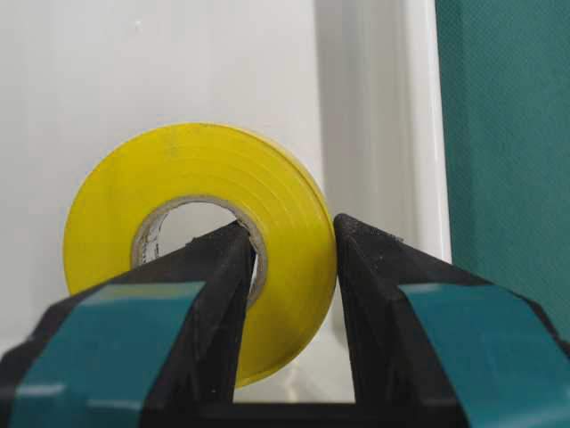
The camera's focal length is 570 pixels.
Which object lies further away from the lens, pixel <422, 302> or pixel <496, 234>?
pixel <496, 234>
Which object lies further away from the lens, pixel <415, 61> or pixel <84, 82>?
pixel <84, 82>
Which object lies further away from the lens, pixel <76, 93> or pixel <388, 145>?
pixel <76, 93>
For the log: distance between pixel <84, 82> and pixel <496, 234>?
approximately 16.9 cm
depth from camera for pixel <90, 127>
approximately 22.7 cm
